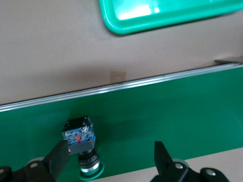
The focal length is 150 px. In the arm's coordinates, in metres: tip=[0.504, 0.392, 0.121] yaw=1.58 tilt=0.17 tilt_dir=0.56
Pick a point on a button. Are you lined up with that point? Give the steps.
Button: pixel (81, 142)
Where the gripper would land: (111, 121)
Offset right in the image ≈ -0.041 m
Offset up in the image ≈ -0.016 m
Image right, in the arm's axes = (cos(yaw), sin(yaw)) = (cos(1.58), sin(1.58)) = (-0.009, 1.000)
Image up, in the arm's axes = (-sin(yaw), cos(yaw)) = (-1.000, -0.009)
Move = offset right · image right + offset up · image up = -0.041 · (-0.009, 1.000) + (-0.016) · (-1.000, -0.009) = (0.016, -0.041) m
Target = tip + move = (0.504, 0.392) + (0.016, -0.041) = (0.520, 0.351) m
Distance to move = √(0.016² + (-0.041)²) = 0.044 m
Lined up (within 0.02 m)? 0.044 ≥ 0.02, so no
